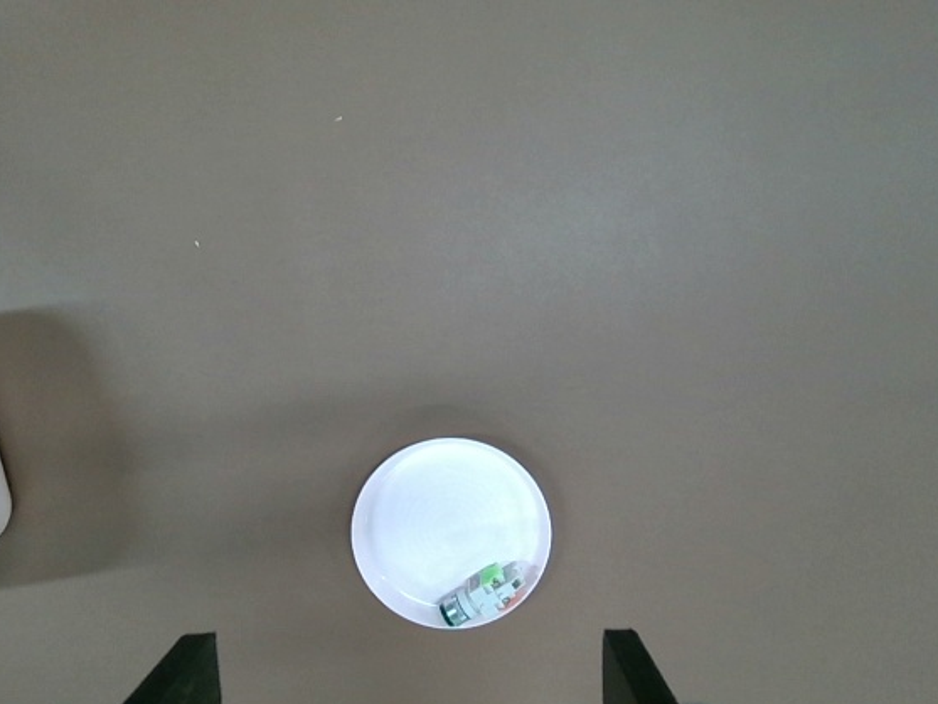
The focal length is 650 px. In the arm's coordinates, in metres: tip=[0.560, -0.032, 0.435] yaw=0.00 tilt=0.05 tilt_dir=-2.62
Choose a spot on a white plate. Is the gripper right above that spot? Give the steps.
White plate: pixel (452, 506)
Going straight down, the gripper lands at: (457, 404)
Error right in the image ≈ -0.006 m
Error up in the image ≈ -0.095 m
Image right, in the arm's axes = (cos(yaw), sin(yaw)) = (cos(0.00), sin(0.00)) = (1.000, 0.000)
Image up, in the arm's axes = (-sin(yaw), cos(yaw)) = (0.000, 1.000)
Move = error right × image right + error up × image up = -0.006 × (1.000, 0.000) + (-0.095) × (0.000, 1.000) = (-0.006, -0.095) m
Target = tip + move = (0.560, -0.032) + (-0.006, -0.095) = (0.554, -0.127) m
Distance to move = √((-0.006)² + (-0.095)²) = 0.095 m
Lined up (within 0.02 m)? 0.095 ≥ 0.02, so no
